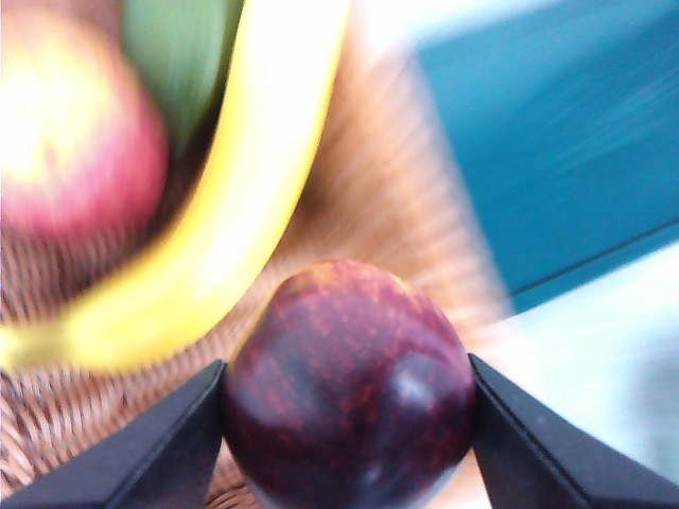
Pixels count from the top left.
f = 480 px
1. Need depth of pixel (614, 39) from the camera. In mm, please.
280 mm
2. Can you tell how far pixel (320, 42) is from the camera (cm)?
19.3 cm
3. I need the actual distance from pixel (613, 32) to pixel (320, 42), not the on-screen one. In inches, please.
7.5 in
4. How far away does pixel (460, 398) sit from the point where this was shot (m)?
0.099 m
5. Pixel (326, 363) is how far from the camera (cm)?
9.3 cm
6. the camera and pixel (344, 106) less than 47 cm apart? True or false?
true
